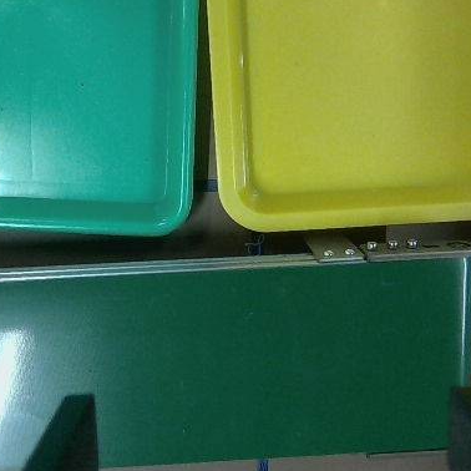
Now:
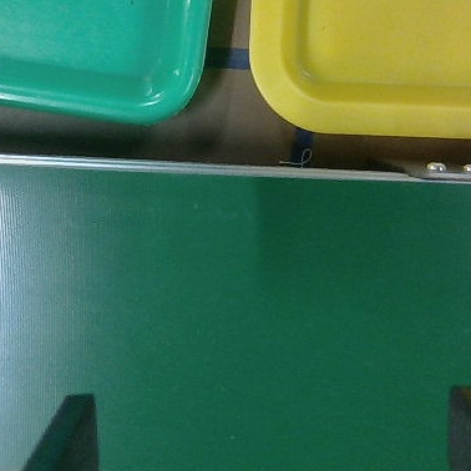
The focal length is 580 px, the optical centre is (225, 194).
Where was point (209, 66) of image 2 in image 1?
[197, 191]
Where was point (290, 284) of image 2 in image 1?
[251, 328]
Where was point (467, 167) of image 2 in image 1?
[347, 251]
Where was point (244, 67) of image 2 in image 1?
[216, 191]
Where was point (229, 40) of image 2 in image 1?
[206, 174]
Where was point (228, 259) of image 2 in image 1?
[214, 317]
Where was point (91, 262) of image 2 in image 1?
[138, 325]
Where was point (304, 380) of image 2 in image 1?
[264, 380]
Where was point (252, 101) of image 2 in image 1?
[224, 210]
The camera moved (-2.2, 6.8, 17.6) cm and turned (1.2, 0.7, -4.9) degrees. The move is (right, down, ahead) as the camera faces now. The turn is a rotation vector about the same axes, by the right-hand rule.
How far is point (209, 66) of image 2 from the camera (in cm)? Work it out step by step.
Same point in image 1: (197, 191)
Lens distortion: small
Corrected for the turn = (197, 191) rotated by (-1.2, -0.7, 4.9) degrees = (190, 200)
Parallax in y = 200 − 66 = 134 px
Pixels from centre = 200 − 194 = 6 px
Depth = (focal length × move down − pixels from centre × move ahead) / parallax = (580 × 6.8 − 6 × 17.6) / 134 = (3944 − 105.6) / 134 = 3838.4 / 134 = 28.6 cm
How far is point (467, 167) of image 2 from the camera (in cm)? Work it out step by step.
Same point in image 1: (347, 251)
Lens distortion: small
Corrected for the turn = (347, 251) rotated by (-1.2, -0.7, 4.9) degrees = (334, 273)
Parallax in x = 334 − 467 = -133 px
Pixels from centre = 334 − 225 = 109 px
Depth = (focal length × move right − pixels from centre × move ahead) / parallax = (580 × (-2.2) − 109 × 17.6) / (-133) = (-1276 − 1918.4) / (-133) = -3194.4 / (-133) = 24.0 cm
